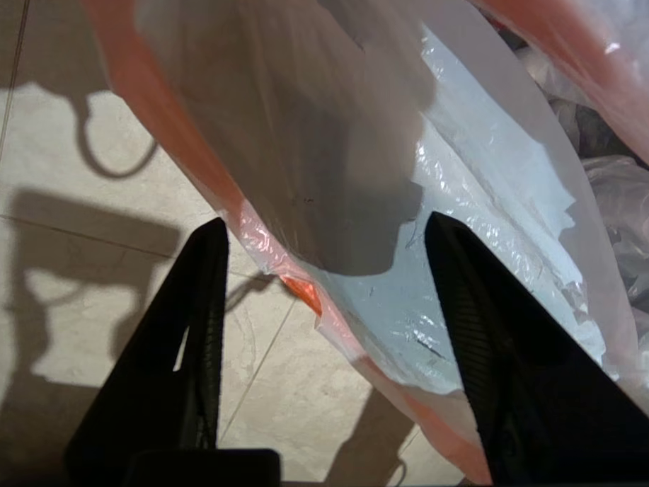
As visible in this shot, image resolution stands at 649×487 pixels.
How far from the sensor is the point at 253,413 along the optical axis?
58.6 cm

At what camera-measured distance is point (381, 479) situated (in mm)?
751

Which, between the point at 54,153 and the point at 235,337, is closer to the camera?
the point at 54,153

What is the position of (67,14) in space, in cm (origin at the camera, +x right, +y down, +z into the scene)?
(-18.9, -16.9, 32.5)

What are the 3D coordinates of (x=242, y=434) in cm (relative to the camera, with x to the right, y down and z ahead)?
(-11.0, 25.5, 60.0)

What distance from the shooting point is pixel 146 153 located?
1.279 feet

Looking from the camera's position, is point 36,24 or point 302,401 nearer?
point 36,24

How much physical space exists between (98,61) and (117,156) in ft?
0.251

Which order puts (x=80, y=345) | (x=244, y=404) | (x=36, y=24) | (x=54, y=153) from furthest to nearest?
(x=244, y=404), (x=80, y=345), (x=54, y=153), (x=36, y=24)

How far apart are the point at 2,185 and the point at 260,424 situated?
1.370ft

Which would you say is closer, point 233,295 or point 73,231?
point 73,231

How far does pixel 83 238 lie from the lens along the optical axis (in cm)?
40.8

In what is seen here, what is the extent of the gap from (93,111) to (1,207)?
0.119 meters

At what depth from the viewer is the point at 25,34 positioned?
1.056 feet

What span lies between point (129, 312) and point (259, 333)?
0.146 m

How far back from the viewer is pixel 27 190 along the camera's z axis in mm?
373

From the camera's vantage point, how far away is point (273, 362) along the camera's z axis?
0.553 meters

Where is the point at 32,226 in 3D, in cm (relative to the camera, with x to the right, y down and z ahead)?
(-26.0, -1.5, 38.9)

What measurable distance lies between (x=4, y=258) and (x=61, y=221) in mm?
65

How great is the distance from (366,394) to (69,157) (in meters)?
0.471

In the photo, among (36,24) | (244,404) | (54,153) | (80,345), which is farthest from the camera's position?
(244,404)

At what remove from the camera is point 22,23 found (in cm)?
31.8

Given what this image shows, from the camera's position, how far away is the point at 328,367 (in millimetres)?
585
